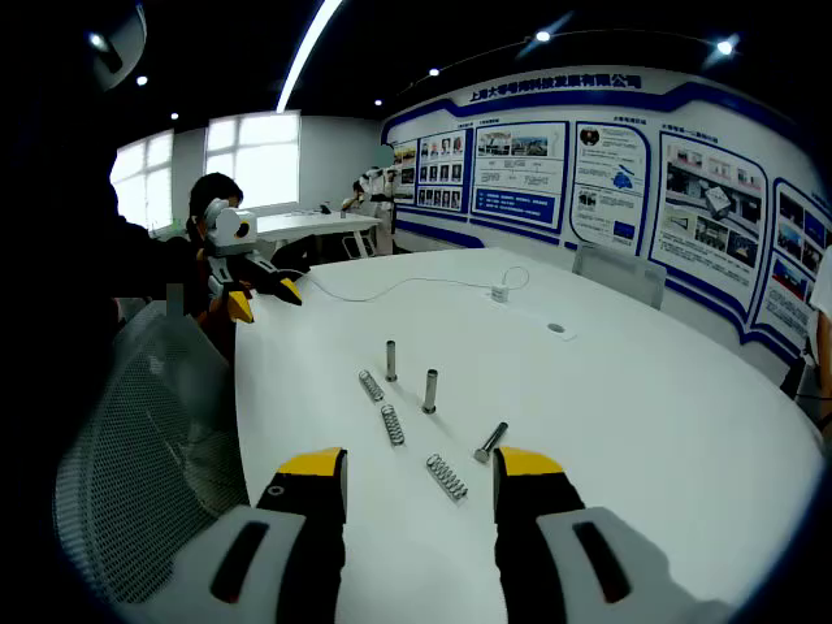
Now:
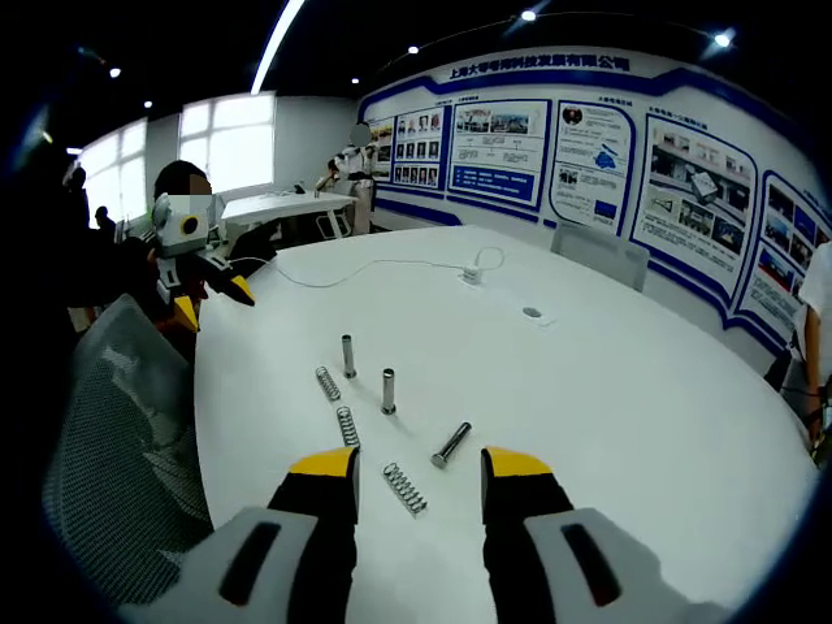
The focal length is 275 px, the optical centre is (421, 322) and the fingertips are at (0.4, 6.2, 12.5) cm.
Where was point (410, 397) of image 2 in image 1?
[448, 399]
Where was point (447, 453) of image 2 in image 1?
[487, 448]
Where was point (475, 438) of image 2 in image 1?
[508, 436]
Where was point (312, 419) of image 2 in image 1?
[355, 417]
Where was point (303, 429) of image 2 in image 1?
[346, 427]
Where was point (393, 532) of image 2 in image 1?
[431, 518]
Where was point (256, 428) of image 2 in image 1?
[300, 424]
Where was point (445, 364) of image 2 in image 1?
[479, 371]
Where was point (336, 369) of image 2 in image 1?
[378, 373]
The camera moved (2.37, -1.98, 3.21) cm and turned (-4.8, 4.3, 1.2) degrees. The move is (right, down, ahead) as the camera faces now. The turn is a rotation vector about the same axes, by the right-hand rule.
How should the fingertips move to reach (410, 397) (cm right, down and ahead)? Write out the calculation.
Same point in image 1: (448, 399)
Lens distortion: small
Corrected for the turn = (448, 399) rotated by (4.8, -4.3, -1.2) degrees = (428, 374)
Disparity in y = 374 - 397 = -23 px
Pixels from centre = 374 - 322 = 52 px
Depth = (focal length * move down - pixels from centre * move ahead) / disparity = (275 * (-1.98) - 52 * 3.21) / (-23) = (-544.5 - 166.92) / (-23) = -711.42 / (-23) = 30.9 cm
Right of the camera ≈ -1.3 cm
Down from the camera ≈ 8.7 cm
From the fingertips = (right, down, depth) - fingertips = (-1.3, 8.7, 30.9) - (0.4, 6.2, 12.5) = (-1.7, 2.5, 18.4) cm
If I closed now, would that point be between the fingertips? no
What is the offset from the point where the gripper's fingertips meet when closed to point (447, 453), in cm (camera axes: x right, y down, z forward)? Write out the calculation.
Same point in image 1: (487, 448)
Lens distortion: small
Corrected for the turn = (487, 448) rotated by (4.8, -4.3, -1.2) degrees = (466, 418)
Disparity in y = 418 - 453 = -35 px
Pixels from centre = 418 - 322 = 96 px
Depth = (focal length * move down - pixels from centre * move ahead) / disparity = (275 * (-1.98) - 96 * 3.21) / (-35) = (-544.5 - 308.16) / (-35) = -852.66 / (-35) = 24.4 cm
Right of the camera ≈ 2.5 cm
Down from the camera ≈ 12.7 cm
From the fingertips = (right, down, depth) - fingertips = (2.5, 12.7, 24.4) - (0.4, 6.2, 12.5) = (2.1, 6.5, 11.9) cm
If I closed now, would that point be between the fingertips? no
